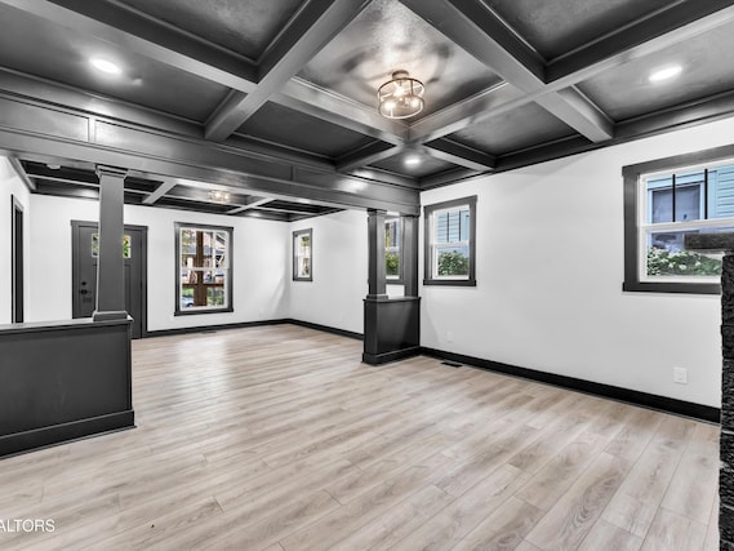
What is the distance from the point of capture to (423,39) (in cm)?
218

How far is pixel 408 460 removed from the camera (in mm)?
2447

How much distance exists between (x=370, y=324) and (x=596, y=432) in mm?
2728

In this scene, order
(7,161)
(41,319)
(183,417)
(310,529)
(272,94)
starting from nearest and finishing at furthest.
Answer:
1. (310,529)
2. (272,94)
3. (183,417)
4. (7,161)
5. (41,319)

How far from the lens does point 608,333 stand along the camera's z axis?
368cm

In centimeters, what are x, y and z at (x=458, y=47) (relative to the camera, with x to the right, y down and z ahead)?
(56, -140, 226)

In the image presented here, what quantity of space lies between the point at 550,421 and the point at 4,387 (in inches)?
162

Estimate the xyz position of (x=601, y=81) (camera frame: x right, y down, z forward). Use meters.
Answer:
(1.75, -1.45, 2.80)

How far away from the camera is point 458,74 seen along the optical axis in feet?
8.51

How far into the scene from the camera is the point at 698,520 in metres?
1.93

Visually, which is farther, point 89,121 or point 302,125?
point 302,125

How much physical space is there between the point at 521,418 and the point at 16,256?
6.21 metres

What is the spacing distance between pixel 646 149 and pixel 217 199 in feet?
17.6

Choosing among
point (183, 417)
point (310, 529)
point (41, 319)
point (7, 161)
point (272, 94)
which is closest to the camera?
point (310, 529)

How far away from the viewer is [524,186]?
4.30 m

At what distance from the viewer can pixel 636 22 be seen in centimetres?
212

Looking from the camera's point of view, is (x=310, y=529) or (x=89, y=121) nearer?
(x=310, y=529)

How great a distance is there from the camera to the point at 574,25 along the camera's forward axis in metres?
2.17

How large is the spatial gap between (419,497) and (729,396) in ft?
5.77

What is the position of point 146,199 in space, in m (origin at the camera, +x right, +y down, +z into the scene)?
(-3.71, -1.28, 5.93)

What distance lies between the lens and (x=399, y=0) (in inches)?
68.2

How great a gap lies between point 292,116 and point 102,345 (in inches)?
96.3

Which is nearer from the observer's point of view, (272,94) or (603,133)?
(272,94)
